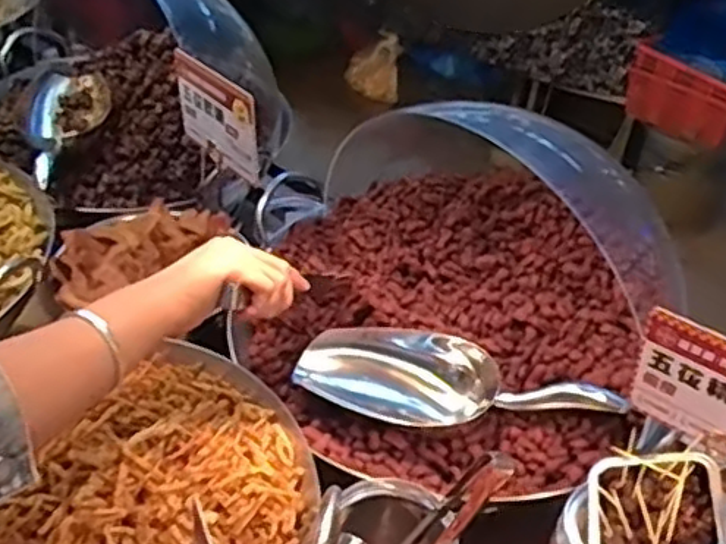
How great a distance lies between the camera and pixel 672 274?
0.710 meters

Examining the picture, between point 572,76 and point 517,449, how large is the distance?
206.3 cm

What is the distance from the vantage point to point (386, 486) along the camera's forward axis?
586mm

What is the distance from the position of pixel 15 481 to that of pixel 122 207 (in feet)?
1.507

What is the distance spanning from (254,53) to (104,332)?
63.9cm

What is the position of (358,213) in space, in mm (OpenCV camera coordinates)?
(-4, -59, 829)

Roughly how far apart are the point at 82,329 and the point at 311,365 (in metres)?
0.256

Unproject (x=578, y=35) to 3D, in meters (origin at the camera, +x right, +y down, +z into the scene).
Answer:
(0.641, -0.702, 2.430)

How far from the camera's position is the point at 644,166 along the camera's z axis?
2.450m

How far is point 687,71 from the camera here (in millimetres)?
2001

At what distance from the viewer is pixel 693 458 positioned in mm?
561

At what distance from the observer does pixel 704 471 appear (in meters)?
0.560

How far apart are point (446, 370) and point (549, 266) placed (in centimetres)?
14.4

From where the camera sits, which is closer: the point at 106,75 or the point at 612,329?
the point at 612,329

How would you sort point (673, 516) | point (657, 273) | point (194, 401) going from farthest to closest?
point (657, 273) > point (194, 401) > point (673, 516)

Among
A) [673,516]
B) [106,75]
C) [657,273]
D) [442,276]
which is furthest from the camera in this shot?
[106,75]

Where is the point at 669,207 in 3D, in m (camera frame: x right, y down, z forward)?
(0.901, -0.190, 2.390)

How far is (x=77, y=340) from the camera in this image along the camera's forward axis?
0.480 meters

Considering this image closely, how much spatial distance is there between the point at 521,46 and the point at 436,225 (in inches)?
76.40

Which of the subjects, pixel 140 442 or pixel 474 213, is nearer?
pixel 140 442

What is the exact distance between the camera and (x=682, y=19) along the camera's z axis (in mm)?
2275

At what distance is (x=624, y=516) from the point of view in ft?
1.790

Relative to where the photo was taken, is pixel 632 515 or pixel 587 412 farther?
pixel 587 412
